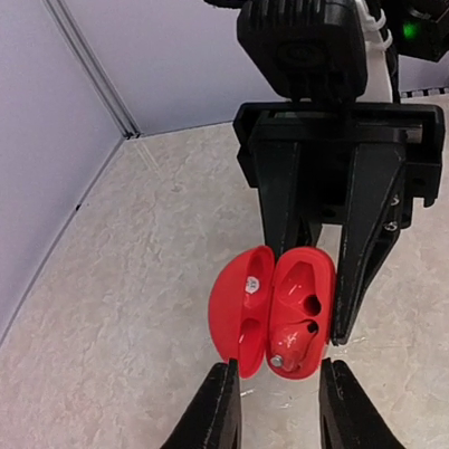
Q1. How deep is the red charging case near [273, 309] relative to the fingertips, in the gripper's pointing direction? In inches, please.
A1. 1.6 in

